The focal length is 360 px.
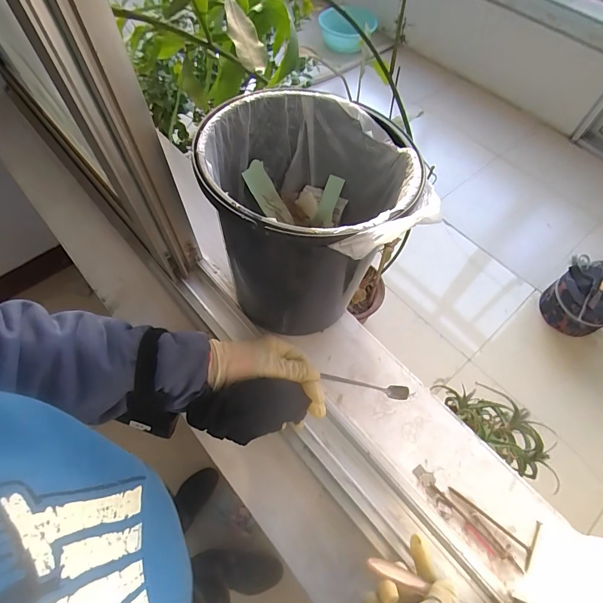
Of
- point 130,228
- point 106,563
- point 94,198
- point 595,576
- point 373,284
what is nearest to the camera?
point 106,563

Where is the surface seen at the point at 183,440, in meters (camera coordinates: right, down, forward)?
(-0.368, 0.435, 1.132)

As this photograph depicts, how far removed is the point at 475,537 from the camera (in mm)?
416

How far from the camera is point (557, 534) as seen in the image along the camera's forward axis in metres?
0.41

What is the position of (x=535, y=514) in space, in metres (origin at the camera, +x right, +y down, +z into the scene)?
(0.276, 0.252, 0.427)

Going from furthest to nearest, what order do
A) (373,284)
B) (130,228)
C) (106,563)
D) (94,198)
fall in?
(373,284) > (94,198) > (130,228) > (106,563)

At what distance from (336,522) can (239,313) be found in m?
0.29

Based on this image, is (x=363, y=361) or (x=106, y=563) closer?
(x=106, y=563)

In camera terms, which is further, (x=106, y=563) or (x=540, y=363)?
(x=540, y=363)

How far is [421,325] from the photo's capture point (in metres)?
1.43

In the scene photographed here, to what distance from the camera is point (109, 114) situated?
33.3 cm

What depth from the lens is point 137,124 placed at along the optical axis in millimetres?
374

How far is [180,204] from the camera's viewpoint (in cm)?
48.4

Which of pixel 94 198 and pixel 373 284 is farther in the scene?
pixel 373 284

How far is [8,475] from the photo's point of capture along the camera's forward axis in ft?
0.74

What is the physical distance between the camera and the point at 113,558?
24.8cm

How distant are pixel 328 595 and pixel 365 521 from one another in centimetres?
8.1

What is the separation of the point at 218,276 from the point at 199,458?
2.682 feet

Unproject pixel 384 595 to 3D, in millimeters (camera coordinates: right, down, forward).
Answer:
(72, 254, 314)

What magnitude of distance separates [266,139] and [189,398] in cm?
32.2

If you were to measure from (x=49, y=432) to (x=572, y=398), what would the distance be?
5.724 feet

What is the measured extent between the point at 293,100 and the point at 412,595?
0.52 metres

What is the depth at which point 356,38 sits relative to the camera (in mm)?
1913
